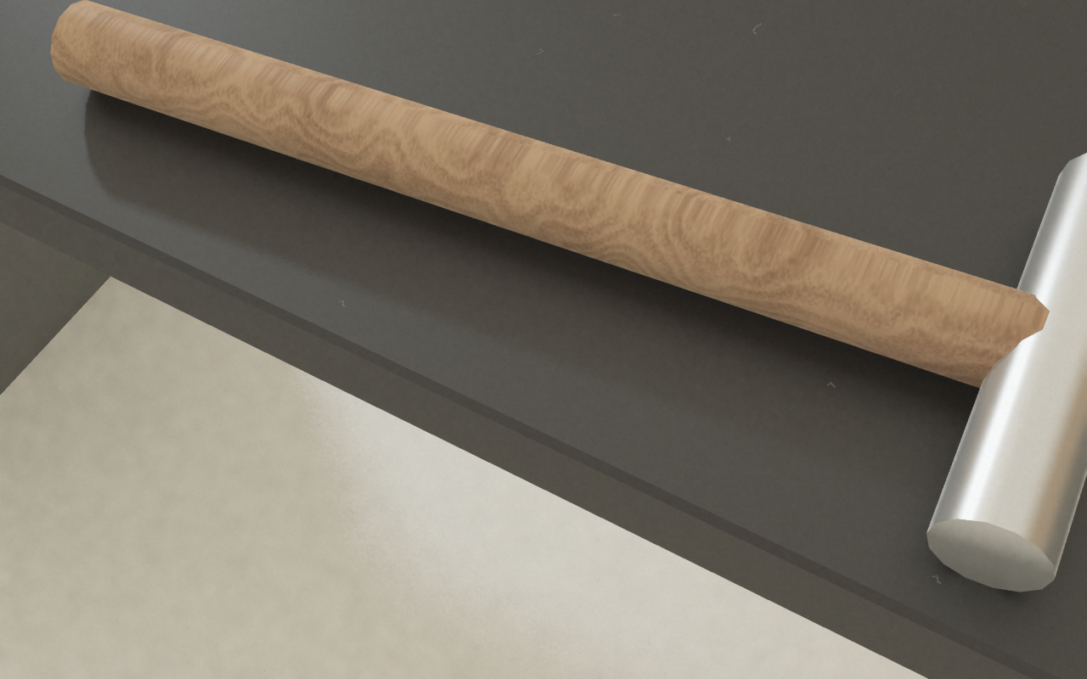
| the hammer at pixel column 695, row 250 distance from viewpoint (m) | 0.33 |
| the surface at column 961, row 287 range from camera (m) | 0.31 |
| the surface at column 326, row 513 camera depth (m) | 1.29 |
